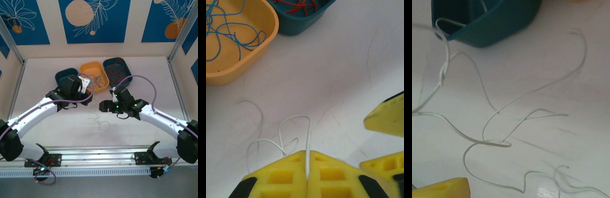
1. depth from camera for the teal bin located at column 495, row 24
23.9 cm
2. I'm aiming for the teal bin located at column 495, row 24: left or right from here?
left
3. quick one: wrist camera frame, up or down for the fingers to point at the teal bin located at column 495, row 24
up
